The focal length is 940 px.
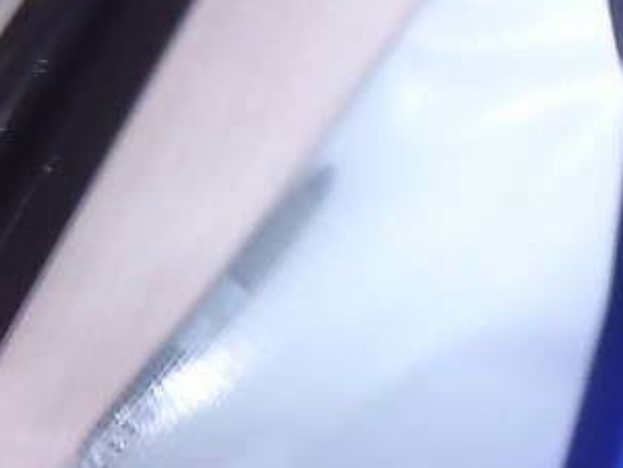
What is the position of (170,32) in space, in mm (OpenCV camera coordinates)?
(-59, -86, 406)

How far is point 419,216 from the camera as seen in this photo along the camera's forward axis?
367 mm

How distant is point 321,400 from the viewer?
1.137ft

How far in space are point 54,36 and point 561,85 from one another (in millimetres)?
199

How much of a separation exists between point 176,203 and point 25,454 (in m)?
0.104

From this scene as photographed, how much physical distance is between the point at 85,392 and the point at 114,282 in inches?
1.63

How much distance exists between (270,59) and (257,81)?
0.039ft

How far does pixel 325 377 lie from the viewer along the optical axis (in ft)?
1.146

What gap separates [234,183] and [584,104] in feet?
0.481

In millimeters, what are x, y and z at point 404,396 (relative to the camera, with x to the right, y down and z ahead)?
(34, 59, 343)

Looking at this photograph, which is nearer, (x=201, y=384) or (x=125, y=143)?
(x=201, y=384)

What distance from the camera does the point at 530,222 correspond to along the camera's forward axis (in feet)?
1.183

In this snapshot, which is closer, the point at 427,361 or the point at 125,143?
the point at 427,361

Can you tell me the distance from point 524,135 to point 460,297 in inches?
2.92

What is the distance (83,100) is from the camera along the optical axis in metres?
0.375

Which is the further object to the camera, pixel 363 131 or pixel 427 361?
pixel 363 131

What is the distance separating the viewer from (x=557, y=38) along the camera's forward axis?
38.9cm

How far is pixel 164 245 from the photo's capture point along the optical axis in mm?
375

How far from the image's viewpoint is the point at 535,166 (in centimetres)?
36.9

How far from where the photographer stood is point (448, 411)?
33.9 centimetres

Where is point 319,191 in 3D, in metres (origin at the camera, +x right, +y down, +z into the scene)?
(0.003, -0.017, 0.376)
